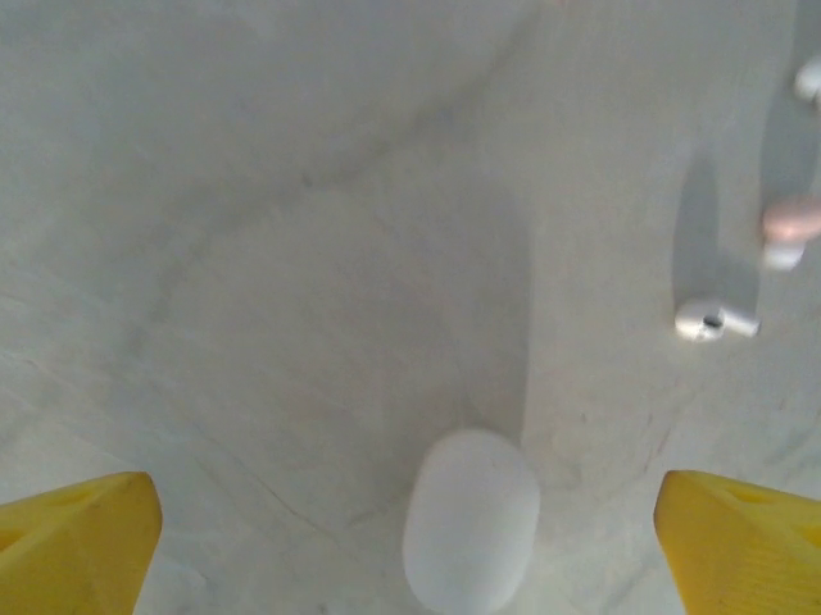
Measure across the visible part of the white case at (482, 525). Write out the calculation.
Actual size: about 4.8 cm
Endpoints: (409, 510), (534, 536)
Size in pixels = sqrt((534 - 409)^2 + (536 - 510)^2) = 128 px
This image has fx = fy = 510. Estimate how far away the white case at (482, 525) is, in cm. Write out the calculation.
Distance from the camera = focal length * actual size / size in pixels = 510 * 4.8 / 128 = 19.1 cm
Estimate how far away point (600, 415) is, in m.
0.187
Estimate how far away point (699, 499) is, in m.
0.082
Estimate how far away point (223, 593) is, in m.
0.184
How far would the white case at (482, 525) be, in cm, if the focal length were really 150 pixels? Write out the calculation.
Distance from the camera = focal length * actual size / size in pixels = 150 * 4.8 / 128 = 5.6 cm
